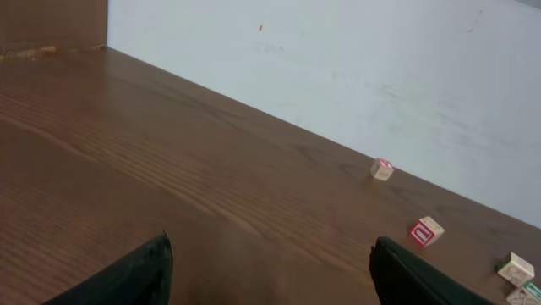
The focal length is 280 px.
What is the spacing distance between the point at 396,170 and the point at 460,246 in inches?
7.76

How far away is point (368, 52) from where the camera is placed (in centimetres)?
51.9

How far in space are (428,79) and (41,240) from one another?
1.981ft

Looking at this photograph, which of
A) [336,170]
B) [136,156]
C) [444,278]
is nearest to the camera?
[444,278]

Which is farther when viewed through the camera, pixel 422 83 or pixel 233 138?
pixel 422 83

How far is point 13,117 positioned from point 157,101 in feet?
0.668

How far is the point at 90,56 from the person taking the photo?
569 mm

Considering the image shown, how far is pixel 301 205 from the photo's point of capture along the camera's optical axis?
1.282 ft

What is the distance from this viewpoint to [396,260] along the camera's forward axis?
0.078 metres

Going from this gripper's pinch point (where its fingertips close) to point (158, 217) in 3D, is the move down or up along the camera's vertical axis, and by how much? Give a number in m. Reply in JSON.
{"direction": "down", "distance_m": 0.035}

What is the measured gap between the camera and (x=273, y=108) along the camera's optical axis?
614mm

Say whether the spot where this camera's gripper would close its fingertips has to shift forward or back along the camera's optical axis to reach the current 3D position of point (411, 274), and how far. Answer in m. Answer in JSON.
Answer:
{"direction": "back", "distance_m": 0.025}

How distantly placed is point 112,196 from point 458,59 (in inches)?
22.95

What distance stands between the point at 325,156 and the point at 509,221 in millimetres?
413

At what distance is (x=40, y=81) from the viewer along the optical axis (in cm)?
43.3

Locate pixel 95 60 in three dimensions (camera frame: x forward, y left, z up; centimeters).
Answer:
(56.2, 36.5, 19.2)

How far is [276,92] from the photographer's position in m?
0.597

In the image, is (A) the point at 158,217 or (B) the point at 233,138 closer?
(A) the point at 158,217

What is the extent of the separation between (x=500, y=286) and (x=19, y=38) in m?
0.861

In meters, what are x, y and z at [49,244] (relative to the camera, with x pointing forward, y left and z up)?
(0.233, 0.192, -0.078)

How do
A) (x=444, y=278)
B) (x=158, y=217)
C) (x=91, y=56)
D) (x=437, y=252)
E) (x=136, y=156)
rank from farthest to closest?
(x=91, y=56) > (x=437, y=252) > (x=136, y=156) > (x=158, y=217) > (x=444, y=278)

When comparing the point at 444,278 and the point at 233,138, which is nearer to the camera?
the point at 444,278

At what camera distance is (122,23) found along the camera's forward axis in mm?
617

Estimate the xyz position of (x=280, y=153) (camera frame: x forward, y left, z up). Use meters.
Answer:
(0.490, -0.013, -0.001)

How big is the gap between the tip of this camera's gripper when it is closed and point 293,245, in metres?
0.242

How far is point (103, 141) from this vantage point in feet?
1.201

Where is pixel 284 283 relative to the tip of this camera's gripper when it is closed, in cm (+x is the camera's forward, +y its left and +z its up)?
(18.2, -1.3, -9.8)
